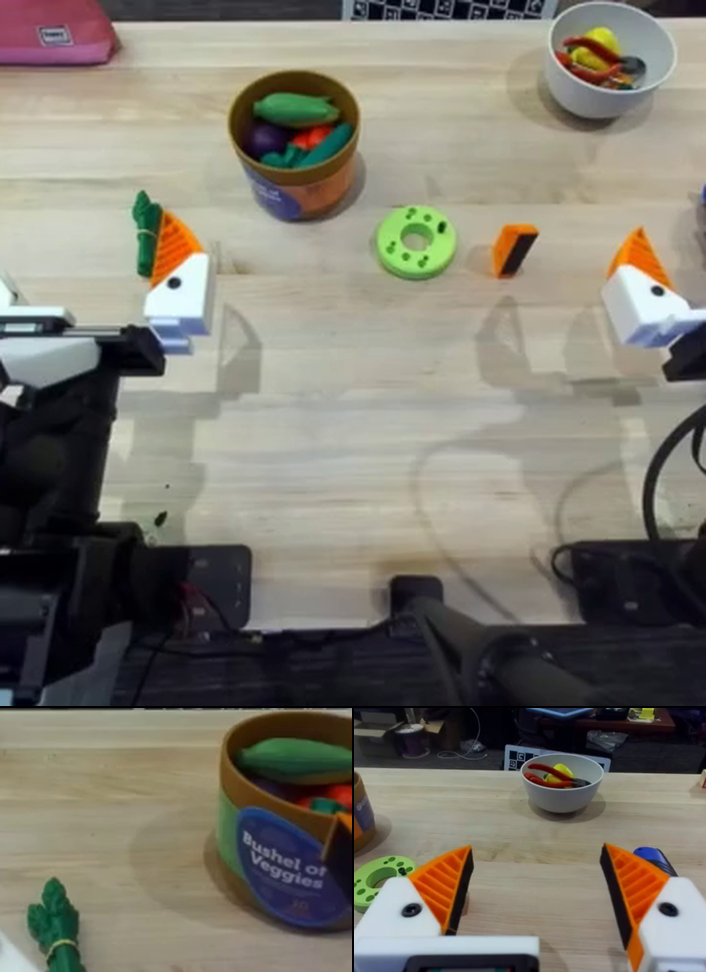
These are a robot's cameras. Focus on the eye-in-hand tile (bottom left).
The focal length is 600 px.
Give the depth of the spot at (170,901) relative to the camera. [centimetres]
43.0 centimetres from the camera.
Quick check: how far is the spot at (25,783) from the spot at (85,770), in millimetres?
~60 millimetres
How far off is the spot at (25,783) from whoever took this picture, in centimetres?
52.8 centimetres, roughly.
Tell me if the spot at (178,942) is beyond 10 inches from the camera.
Yes.
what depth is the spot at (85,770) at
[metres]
It's 0.557 metres away.
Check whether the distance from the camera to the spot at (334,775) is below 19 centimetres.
No.
